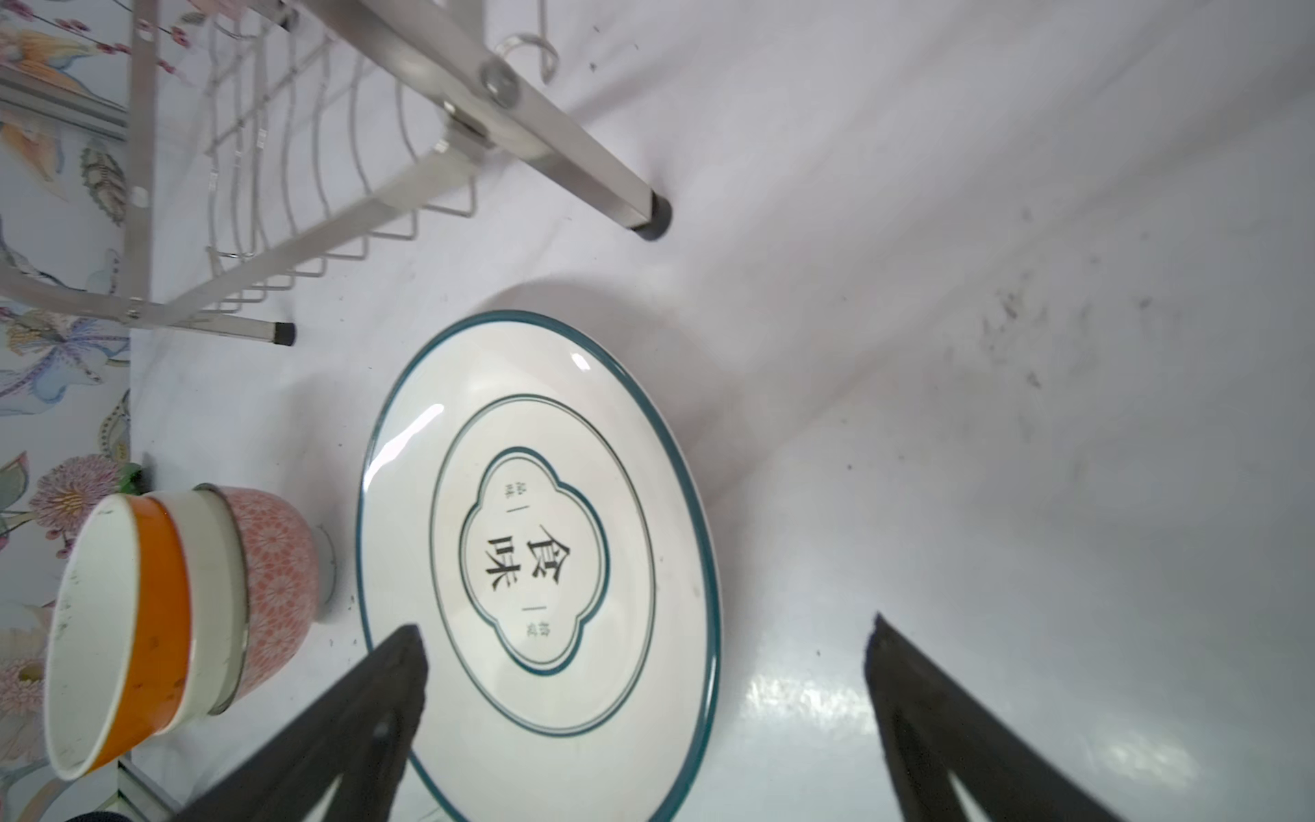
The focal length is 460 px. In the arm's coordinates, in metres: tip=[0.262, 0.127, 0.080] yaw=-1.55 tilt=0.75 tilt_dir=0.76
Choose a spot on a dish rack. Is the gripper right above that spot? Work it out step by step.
Dish rack: at (340, 32)
Spot straight below the gripper: (745, 560)
Offset right in the image ≈ -0.042 m
Offset up in the image ≈ 0.114 m
Image right, in the arm's axes = (cos(yaw), sin(yaw)) = (cos(-1.55), sin(-1.55)) = (0.021, -1.000)
Image up, in the arm's axes = (-sin(yaw), cos(yaw)) = (1.000, 0.021)
Move = offset right × image right + offset up × image up = -0.042 × (0.021, -1.000) + 0.114 × (1.000, 0.021) = (0.113, 0.044) m
Target = tip + move = (0.262, 0.127) + (0.113, 0.044) = (0.375, 0.171) m
Length of the move = √(0.113² + 0.044²) = 0.121 m
Lined up (within 0.02 m)? 0.121 ≥ 0.02, so no
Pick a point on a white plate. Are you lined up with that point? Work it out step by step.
White plate: at (531, 532)
Spot straight below the gripper: (745, 560)
Offset right in the image ≈ -0.097 m
Offset up in the image ≈ -0.003 m
Image right, in the arm's axes = (cos(yaw), sin(yaw)) = (cos(-1.55), sin(-1.55)) = (0.021, -1.000)
Image up, in the arm's axes = (-sin(yaw), cos(yaw)) = (1.000, 0.021)
Move = offset right × image right + offset up × image up = -0.097 × (0.021, -1.000) + (-0.003) × (1.000, 0.021) = (-0.005, 0.097) m
Target = tip + move = (0.262, 0.127) + (-0.005, 0.097) = (0.257, 0.224) m
Length of the move = √((-0.005)² + 0.097²) = 0.097 m
Lined up (within 0.02 m)? 0.097 ≥ 0.02, so no
